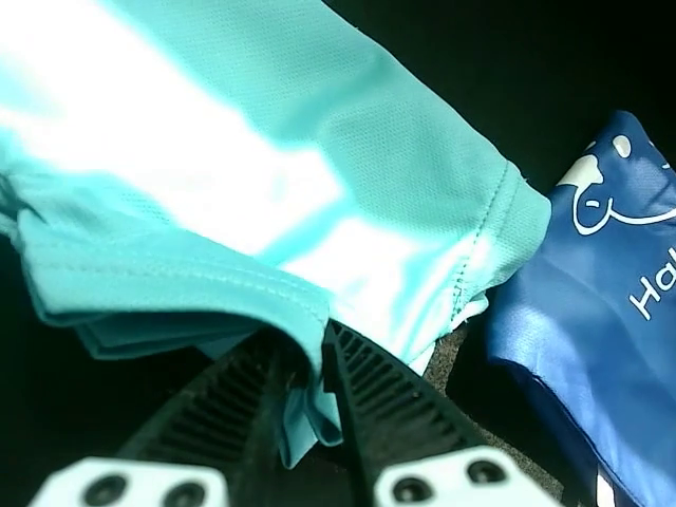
The turquoise fabric at x=211, y=160 has a depth from the camera of 16.6 centimeters.
Judging by eye, point x=459, y=72 is 22.2 centimeters from the camera.
The estimated depth of the blue shirt at x=602, y=306 from the camera is 21.3 centimeters.
Along the camera's viewing axis, point x=498, y=93 is 23.1 centimeters out.
When point x=343, y=340 and point x=36, y=336 are compared by distance to the camera, the closer is point x=343, y=340.
